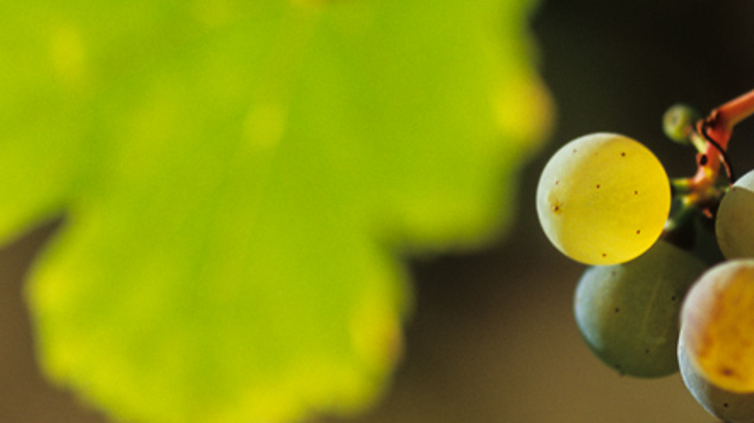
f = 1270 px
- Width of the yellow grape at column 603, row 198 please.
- 13 mm.
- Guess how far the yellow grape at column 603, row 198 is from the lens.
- 122 mm.
